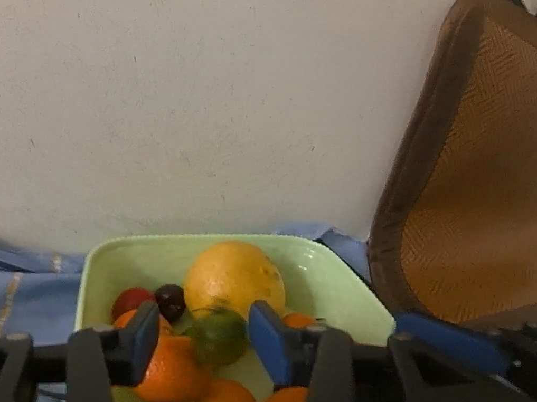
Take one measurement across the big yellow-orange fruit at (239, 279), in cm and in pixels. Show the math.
Real span ≈ 6.0 cm
Edges: (185, 279), (282, 279)
Apparent span = 282 − 185 = 97 px
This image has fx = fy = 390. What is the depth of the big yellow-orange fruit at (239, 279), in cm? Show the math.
Depth = focal length × real span ÷ apparent span = 390 × 6.0 ÷ 97 = 24.1 cm
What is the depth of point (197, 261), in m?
0.237
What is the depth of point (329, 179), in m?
0.298
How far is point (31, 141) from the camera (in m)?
0.235
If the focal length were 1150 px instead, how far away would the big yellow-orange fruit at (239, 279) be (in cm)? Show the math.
Depth = focal length × real span ÷ apparent span = 1150 × 6.0 ÷ 97 = 71.1 cm
